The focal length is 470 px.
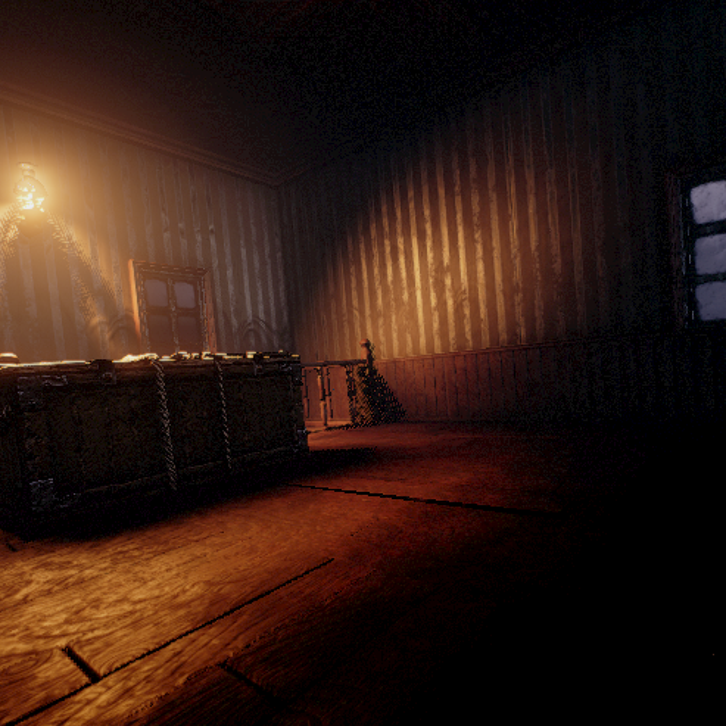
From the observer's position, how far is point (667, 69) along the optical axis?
4.28m

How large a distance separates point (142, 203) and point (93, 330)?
1.75 m

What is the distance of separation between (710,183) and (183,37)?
13939 mm

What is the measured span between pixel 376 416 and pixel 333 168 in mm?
3625

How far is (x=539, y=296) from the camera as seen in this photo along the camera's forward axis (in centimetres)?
509

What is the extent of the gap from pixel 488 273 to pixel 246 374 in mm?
3140

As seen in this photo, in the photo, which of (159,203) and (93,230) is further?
(159,203)

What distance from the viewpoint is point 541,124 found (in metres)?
5.05

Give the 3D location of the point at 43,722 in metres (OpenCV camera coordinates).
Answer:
(-0.69, 0.78, 1.01)

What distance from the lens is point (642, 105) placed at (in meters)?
4.41

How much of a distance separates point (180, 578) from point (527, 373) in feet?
14.1

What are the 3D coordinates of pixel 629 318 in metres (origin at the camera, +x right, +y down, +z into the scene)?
(2.62, -0.42, 4.50)

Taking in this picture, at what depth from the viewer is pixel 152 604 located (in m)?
1.53

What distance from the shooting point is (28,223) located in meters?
5.27

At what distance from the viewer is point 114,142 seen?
20.0 feet

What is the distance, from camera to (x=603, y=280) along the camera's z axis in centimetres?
466

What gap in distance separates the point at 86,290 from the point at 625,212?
19.1 feet

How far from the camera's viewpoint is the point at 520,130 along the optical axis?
5.20 meters

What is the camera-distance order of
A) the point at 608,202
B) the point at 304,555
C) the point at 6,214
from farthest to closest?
the point at 6,214, the point at 608,202, the point at 304,555

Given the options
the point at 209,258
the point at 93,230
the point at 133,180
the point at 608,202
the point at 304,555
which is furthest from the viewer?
the point at 209,258

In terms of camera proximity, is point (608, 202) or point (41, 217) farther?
point (41, 217)

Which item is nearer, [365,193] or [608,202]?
[608,202]

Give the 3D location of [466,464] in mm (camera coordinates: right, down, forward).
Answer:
(725, 717, 3199)
